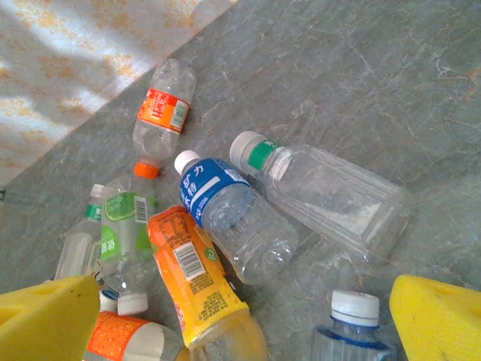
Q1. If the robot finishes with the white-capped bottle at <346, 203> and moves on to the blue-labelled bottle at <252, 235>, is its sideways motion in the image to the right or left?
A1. left

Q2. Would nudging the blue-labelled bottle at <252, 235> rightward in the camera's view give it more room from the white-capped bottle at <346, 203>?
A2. no

